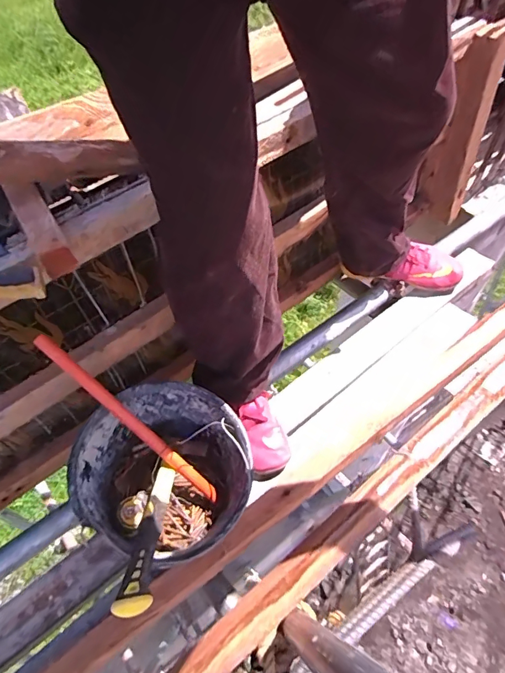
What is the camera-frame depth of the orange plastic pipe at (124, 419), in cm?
67.5
